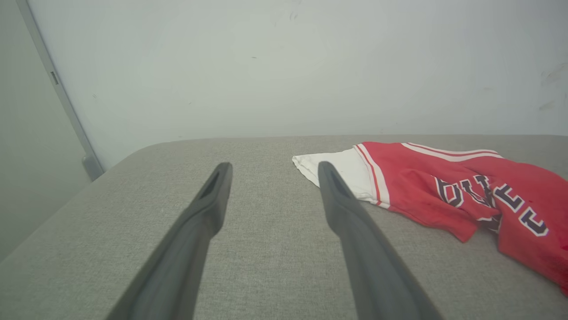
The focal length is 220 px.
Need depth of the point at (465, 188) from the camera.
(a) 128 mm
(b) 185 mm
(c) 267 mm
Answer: (c) 267 mm
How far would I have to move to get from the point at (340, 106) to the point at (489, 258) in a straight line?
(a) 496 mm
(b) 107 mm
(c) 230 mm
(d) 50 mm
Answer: (a) 496 mm
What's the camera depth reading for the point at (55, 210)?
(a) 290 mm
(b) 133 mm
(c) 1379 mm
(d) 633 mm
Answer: (d) 633 mm
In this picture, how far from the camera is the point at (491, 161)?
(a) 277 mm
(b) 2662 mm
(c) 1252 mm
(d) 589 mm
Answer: (a) 277 mm
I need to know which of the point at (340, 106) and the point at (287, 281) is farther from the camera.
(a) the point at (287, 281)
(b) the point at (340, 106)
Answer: (b) the point at (340, 106)
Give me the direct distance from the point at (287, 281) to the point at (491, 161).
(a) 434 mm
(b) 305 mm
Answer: (b) 305 mm
